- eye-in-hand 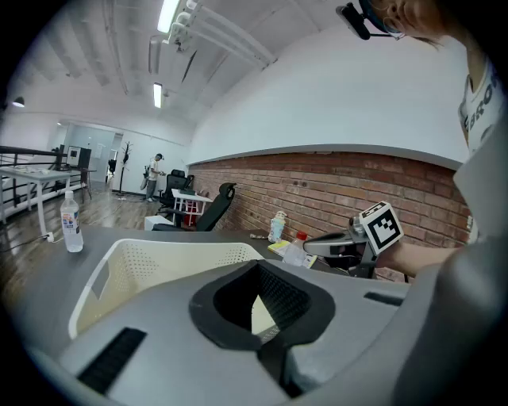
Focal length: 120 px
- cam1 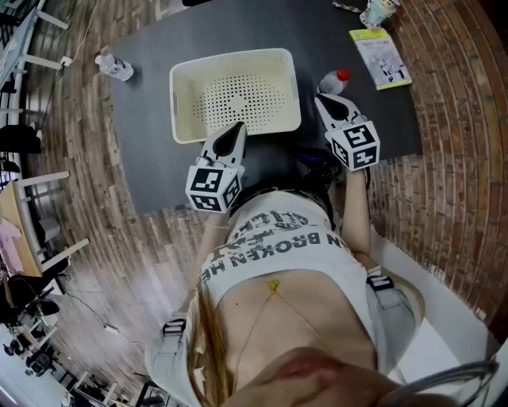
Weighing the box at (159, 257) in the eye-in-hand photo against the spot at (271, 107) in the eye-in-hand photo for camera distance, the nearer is the box at (159, 257) in the eye-in-hand photo.
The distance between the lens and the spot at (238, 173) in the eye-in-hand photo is 145.0 cm.
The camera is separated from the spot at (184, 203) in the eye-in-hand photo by 198.0 cm.
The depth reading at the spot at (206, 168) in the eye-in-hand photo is 240.7 cm.
